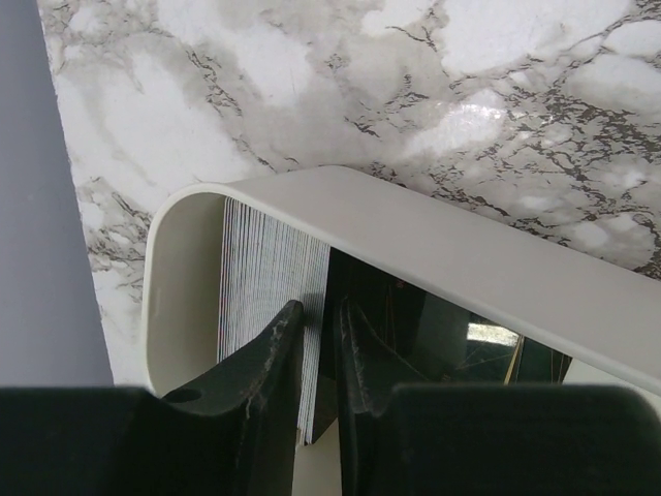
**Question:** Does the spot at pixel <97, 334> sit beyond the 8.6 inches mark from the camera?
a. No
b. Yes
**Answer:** b.

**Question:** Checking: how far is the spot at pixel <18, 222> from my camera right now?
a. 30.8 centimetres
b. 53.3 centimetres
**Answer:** a.

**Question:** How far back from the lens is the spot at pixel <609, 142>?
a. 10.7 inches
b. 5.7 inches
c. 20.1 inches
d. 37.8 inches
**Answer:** b.

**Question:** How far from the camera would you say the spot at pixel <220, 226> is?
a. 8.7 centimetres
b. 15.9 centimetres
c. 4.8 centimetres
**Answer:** b.

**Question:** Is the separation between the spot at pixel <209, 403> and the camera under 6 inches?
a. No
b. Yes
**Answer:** b.

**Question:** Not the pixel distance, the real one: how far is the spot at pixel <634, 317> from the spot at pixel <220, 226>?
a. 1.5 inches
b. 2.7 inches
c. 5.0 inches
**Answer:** c.

